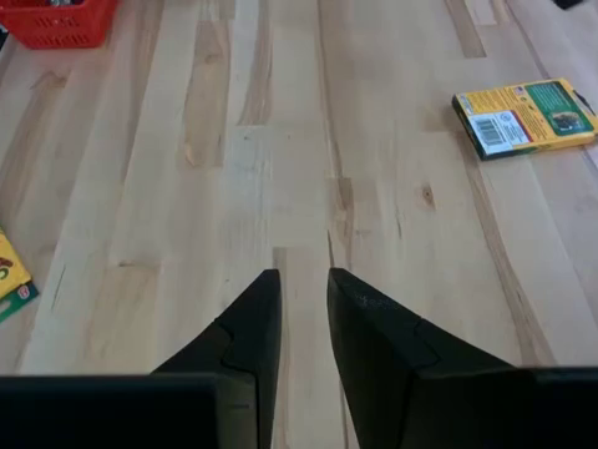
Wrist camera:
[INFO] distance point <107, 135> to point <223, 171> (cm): 12.6
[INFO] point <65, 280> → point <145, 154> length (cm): 13.0
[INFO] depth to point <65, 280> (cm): 30.1
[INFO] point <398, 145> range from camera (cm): 36.5
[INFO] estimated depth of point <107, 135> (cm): 37.6
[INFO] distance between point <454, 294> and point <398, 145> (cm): 14.0
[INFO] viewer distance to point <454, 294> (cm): 29.5
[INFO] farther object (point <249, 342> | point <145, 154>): point <145, 154>
